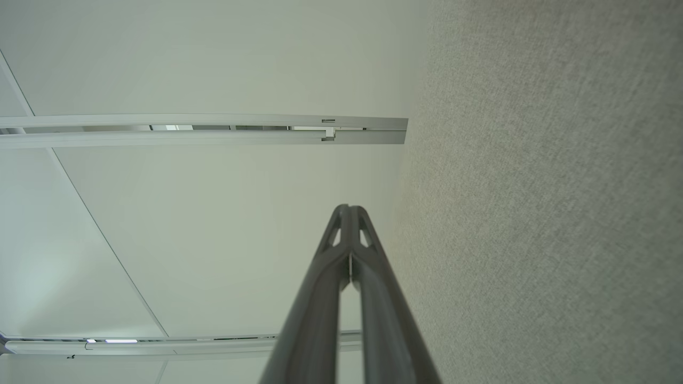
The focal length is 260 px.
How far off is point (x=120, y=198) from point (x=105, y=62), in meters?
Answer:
Around 0.336 m
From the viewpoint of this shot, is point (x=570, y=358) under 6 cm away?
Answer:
Nope
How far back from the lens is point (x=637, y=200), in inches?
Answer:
Around 4.0 in
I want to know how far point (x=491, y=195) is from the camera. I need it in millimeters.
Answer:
Around 194 mm
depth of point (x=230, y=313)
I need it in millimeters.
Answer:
Around 913 mm
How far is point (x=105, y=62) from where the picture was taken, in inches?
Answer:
Around 20.6 in
